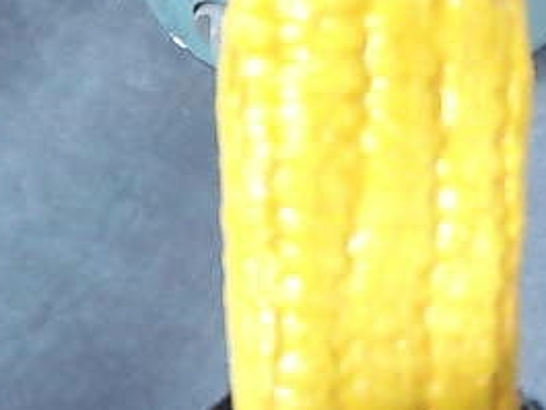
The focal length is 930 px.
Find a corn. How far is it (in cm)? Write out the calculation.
Position in the image: (373, 219)
Edges: (223, 241), (522, 241)
Size in the image = 522 - 223 = 299 px
True size: about 3.2 cm
Distance = focal length * true size / size in the image = 930 * 3.2 / 299 = 10.0 cm
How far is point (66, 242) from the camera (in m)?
0.453
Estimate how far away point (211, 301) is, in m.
0.426
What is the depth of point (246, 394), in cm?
10.3
